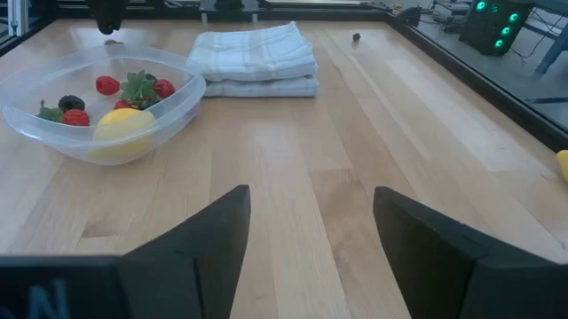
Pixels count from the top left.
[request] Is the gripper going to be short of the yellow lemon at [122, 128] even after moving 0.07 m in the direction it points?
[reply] Yep
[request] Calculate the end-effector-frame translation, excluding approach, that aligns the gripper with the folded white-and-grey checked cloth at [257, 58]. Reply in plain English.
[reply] Shift it 0.044 m to the left and 0.046 m up.
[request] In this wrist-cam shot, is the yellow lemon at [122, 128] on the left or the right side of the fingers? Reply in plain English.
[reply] That's left.
